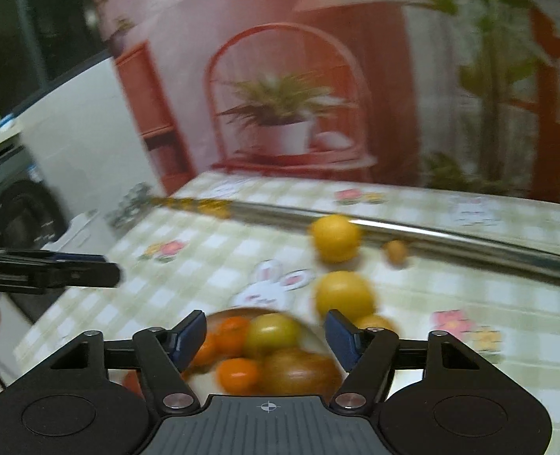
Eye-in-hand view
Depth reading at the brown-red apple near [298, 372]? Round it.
Around 0.17 metres.

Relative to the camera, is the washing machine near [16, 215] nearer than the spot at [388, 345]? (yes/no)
no

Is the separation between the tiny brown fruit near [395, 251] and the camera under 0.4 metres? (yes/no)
yes

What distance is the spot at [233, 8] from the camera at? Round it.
Maybe 0.53 metres.

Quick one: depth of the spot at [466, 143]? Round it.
I'd estimate 0.52 metres.

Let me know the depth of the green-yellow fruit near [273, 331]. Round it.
0.23 metres, roughly.

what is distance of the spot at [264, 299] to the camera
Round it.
About 0.32 metres.

